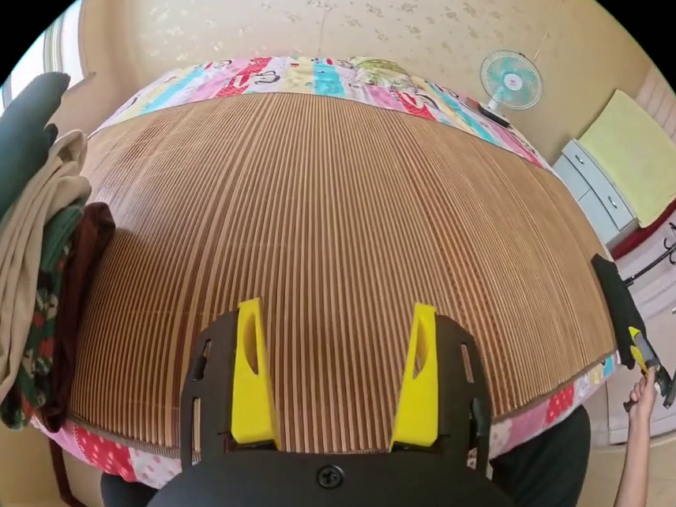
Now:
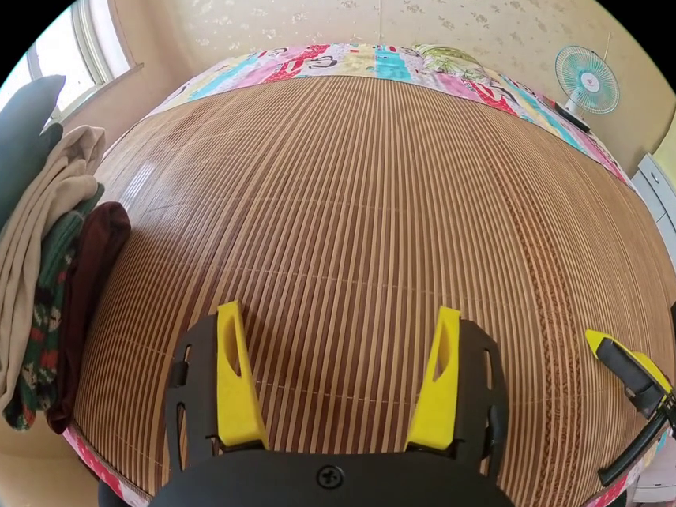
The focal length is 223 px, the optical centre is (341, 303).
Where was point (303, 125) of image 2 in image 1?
[259, 140]
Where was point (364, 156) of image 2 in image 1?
[310, 165]
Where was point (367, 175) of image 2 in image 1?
[313, 179]
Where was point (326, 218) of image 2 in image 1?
[288, 209]
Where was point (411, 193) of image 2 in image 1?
[345, 190]
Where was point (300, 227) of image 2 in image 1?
[270, 216]
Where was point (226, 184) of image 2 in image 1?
[204, 188]
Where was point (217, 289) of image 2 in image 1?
[215, 261]
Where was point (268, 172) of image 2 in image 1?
[238, 178]
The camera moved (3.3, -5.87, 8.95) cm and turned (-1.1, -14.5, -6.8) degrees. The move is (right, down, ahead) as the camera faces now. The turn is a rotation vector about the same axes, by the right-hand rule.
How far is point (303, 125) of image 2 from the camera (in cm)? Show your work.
In image 1: (259, 140)
Lens distortion: too large to triangulate
Depth by eye ≈ 30.2 cm
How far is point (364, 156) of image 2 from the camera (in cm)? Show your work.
In image 1: (310, 165)
Lens distortion: too large to triangulate
Depth by eye ≈ 26.2 cm
